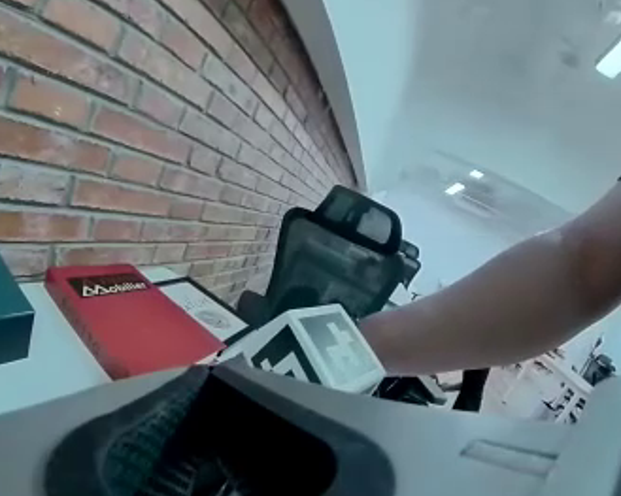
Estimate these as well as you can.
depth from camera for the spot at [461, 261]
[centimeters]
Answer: 452.6 centimeters from the camera.
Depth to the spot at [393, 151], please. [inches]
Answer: Maybe 118.8 inches.
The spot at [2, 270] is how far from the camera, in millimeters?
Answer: The spot at [2, 270] sits about 197 millimeters away.
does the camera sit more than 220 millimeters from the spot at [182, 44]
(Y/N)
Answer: Y.
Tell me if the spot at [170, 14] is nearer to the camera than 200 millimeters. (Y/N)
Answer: N.
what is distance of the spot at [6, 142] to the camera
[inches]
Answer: About 7.5 inches from the camera.
